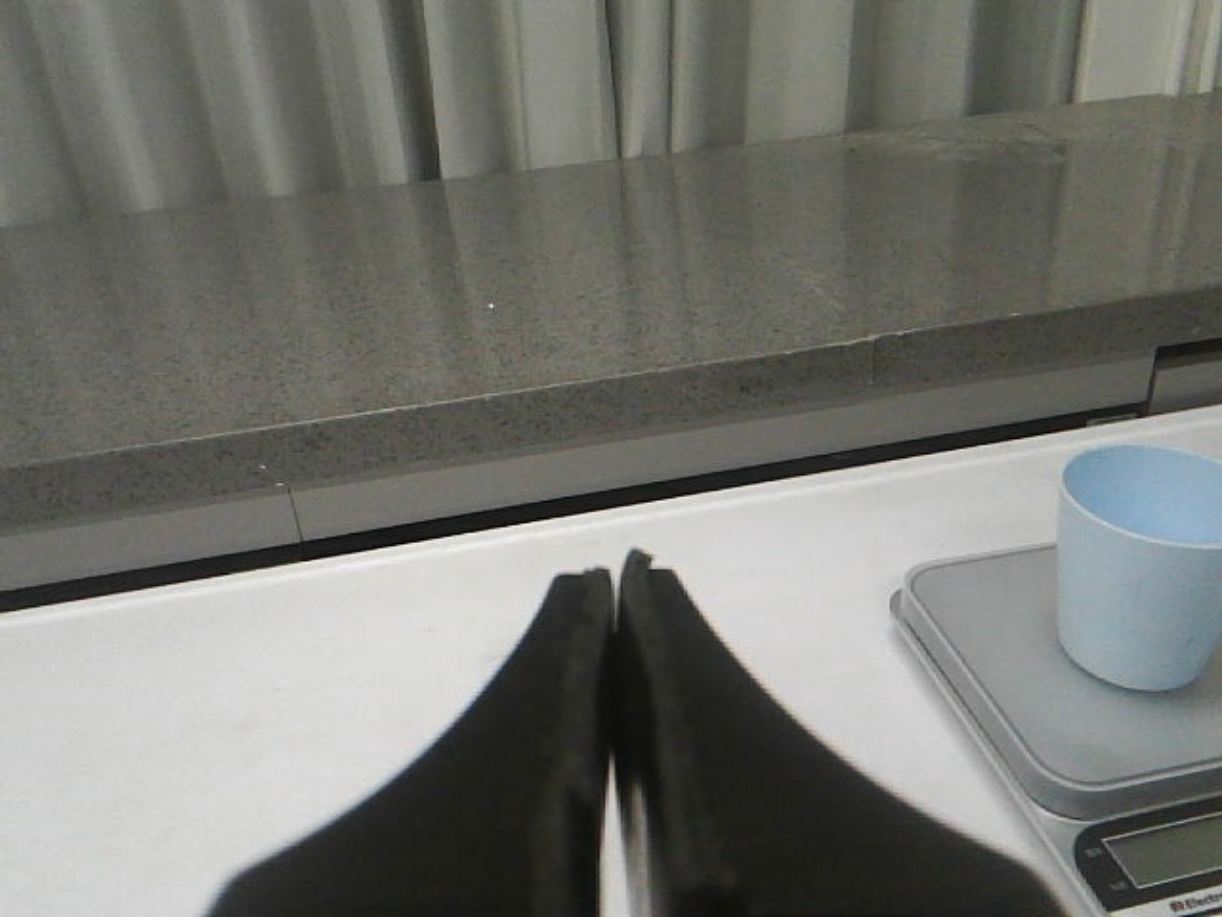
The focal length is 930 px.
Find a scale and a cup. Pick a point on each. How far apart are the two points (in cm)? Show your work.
Scale: pixel (1114, 768), depth ≈ 35.8 cm
Cup: pixel (1142, 600), depth ≈ 36.3 cm
Gap across the image ≈ 6.4 cm
Depth gap = 36.3 − 35.8 = 0.5 cm
Straight-line distance = √(gap across the image² + depth gap²) = √(6.4² + 0.5²) = 6.4 cm
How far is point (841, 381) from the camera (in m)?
0.601
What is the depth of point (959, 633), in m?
0.430
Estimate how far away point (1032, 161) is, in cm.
97.3
